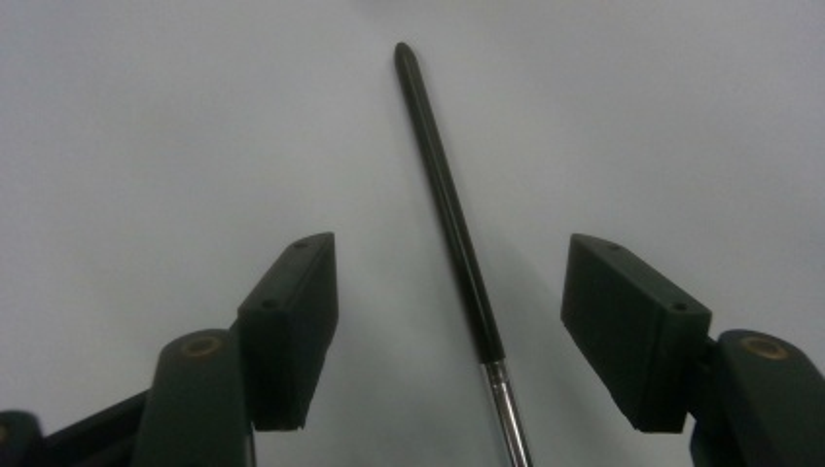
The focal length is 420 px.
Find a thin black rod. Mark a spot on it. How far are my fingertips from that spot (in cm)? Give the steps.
Where the fingertips would meet: pixel (445, 266), depth ~ 11.2 cm
Thin black rod: pixel (466, 265), depth ~ 12.8 cm
Ahead = object depth - fingertip depth = 12.8 - 11.2 = 1.6 cm
Right of the fingertips ~ 0.8 cm
Down from the fingertips ~ 0.1 cm
Distance = sqrt(ahead**2 + right**2 + down**2) = sqrt(1.6**2 + 0.8**2 + 0.1**2) = 1.8 cm
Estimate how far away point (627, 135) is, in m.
0.135
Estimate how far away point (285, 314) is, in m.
0.066
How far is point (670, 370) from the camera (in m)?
0.070
